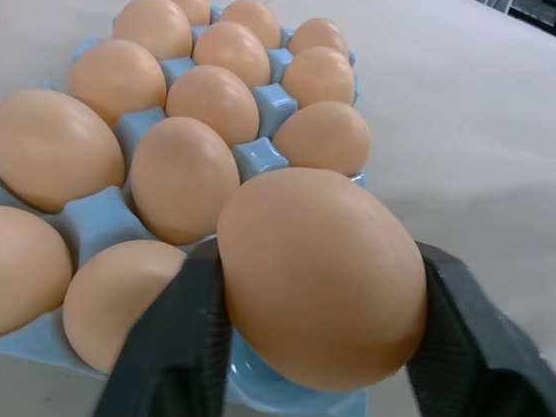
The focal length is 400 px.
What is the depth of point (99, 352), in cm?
10.6
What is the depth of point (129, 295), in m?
0.103
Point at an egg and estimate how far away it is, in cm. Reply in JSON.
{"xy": [319, 276], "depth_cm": 7.0}
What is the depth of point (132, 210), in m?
0.142
